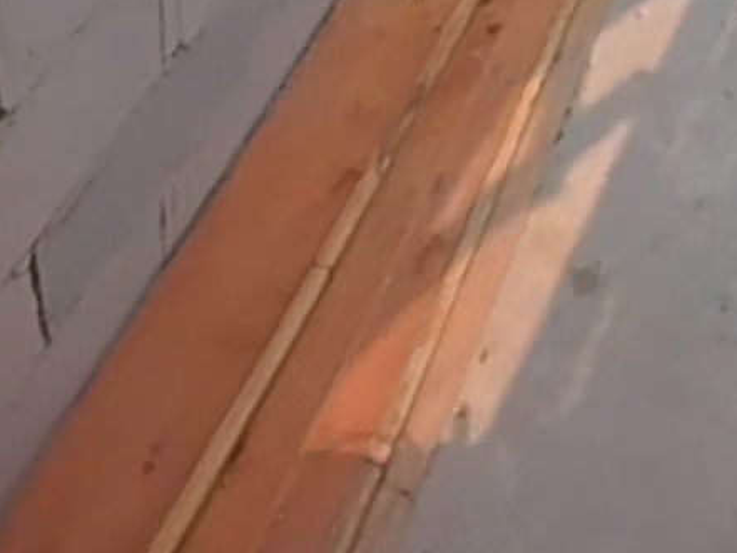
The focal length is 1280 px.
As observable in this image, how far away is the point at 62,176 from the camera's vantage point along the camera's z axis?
1231 mm

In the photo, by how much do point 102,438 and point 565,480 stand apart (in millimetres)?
557

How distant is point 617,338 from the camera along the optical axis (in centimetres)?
167.2

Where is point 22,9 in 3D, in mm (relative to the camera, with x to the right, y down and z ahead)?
(-279, -216, 1016)

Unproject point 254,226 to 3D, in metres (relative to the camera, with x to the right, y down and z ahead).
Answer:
(-0.151, -0.067, 1.692)

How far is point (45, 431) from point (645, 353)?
29.69 inches

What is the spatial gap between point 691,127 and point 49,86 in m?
1.127

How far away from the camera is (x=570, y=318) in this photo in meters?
1.701

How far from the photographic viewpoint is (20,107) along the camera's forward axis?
1.085 meters

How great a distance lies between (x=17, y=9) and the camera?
3.309 feet

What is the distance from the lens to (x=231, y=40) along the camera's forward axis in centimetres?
152.8

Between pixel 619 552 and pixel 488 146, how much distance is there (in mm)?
571

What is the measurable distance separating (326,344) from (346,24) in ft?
1.858

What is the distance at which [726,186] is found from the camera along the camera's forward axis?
190.4 centimetres

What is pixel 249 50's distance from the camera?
1.626m

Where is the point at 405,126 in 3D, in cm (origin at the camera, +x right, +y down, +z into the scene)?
(5.0, -20.8, 175.7)

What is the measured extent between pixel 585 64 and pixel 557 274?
38.7cm

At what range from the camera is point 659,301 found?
1686 millimetres
